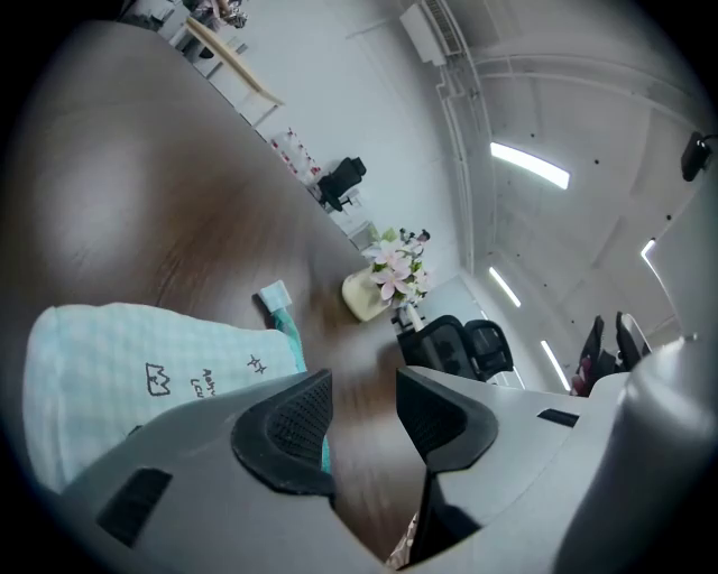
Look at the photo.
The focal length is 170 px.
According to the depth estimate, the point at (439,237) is 428 cm from the camera.
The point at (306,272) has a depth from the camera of 28 cm.
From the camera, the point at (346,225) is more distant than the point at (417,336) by 271 cm.
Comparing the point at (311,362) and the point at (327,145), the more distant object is the point at (327,145).
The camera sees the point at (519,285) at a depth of 386 cm.
